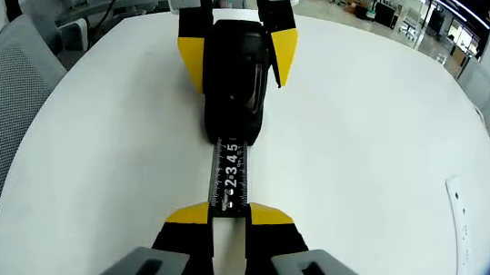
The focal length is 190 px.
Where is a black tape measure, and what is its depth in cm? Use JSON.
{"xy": [227, 193], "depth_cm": 12.1}
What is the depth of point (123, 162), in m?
0.142
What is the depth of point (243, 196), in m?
0.120
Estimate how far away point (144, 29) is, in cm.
33.2
